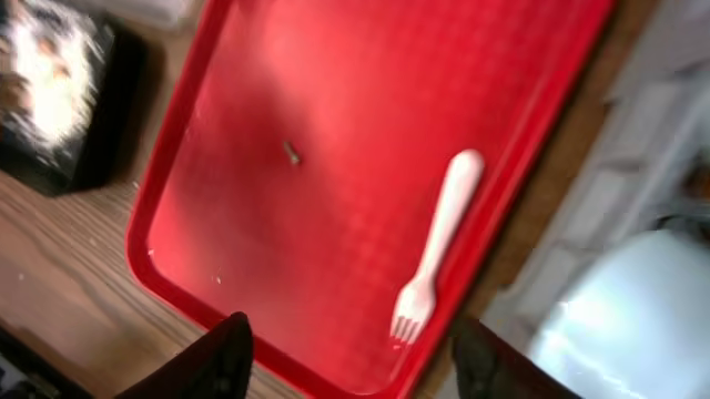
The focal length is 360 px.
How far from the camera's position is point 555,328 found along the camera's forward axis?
6.33 inches

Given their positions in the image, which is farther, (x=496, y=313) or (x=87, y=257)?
(x=87, y=257)

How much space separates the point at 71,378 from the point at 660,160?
553mm

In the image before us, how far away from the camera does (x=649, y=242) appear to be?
0.16m

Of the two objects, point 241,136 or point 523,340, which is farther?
point 241,136

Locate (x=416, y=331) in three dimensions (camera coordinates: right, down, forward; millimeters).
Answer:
(51, 104, 279)

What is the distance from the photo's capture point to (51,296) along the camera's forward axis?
399 millimetres

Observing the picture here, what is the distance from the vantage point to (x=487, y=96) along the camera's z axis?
0.882 feet

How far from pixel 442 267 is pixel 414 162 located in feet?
0.28

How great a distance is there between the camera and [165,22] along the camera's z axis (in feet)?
1.13

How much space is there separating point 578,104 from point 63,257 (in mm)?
516

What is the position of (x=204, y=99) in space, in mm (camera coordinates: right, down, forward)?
(-138, -93, 337)

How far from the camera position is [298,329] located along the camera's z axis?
0.32 m

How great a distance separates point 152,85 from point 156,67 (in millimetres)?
19

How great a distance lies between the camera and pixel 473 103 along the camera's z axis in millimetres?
272

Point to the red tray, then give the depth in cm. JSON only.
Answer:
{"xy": [279, 266], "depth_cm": 31.9}

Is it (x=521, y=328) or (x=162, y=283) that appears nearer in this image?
(x=521, y=328)

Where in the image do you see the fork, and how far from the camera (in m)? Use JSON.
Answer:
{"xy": [438, 249], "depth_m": 0.275}

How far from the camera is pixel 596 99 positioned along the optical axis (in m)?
0.25
